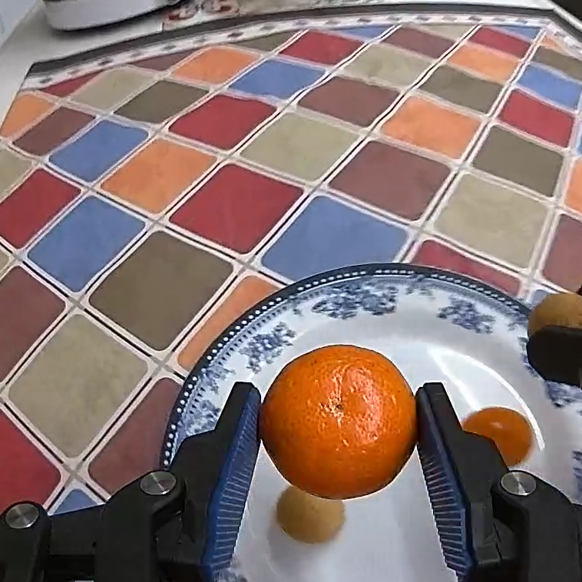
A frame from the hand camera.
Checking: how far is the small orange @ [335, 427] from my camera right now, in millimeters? roughly 98 millimeters
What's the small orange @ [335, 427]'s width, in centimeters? roughly 3.7 centimeters
